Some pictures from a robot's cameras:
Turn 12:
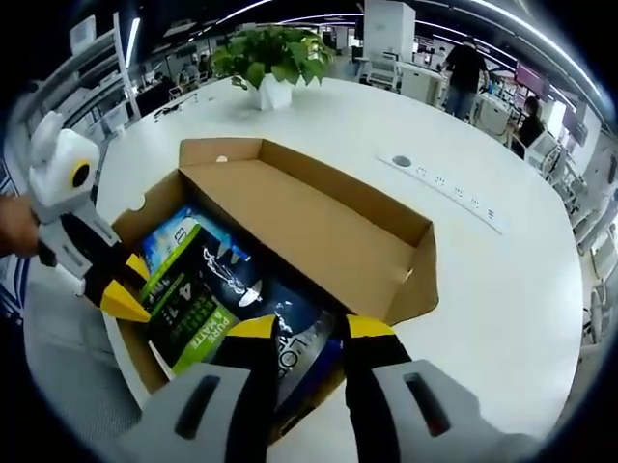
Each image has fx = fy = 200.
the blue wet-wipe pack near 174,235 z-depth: 224 millimetres
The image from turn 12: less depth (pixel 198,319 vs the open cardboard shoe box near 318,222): Pixel 198,319
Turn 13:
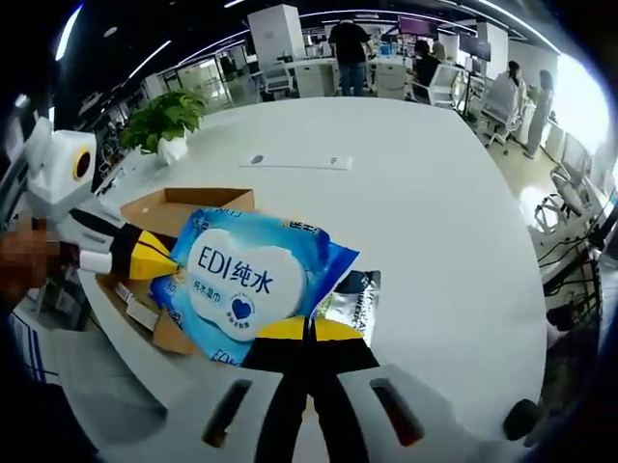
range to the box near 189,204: 421 millimetres
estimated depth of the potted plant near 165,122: 514 millimetres
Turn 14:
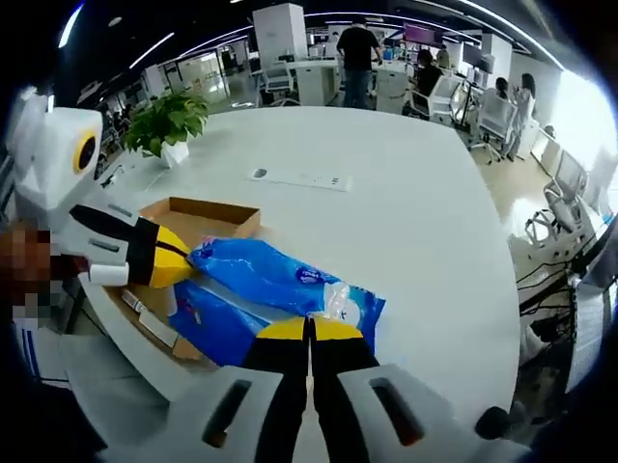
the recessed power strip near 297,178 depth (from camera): 520 millimetres
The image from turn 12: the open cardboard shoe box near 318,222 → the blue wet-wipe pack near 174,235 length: 187 millimetres
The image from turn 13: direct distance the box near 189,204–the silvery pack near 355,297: 410 millimetres
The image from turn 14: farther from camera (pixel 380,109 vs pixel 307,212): Pixel 380,109
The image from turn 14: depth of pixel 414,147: 595 millimetres
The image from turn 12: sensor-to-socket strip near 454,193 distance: 306 millimetres
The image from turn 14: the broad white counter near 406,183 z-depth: 477 millimetres
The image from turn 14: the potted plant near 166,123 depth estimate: 515 millimetres
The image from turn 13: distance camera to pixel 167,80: 3942 millimetres
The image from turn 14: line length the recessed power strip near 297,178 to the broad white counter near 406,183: 284 millimetres
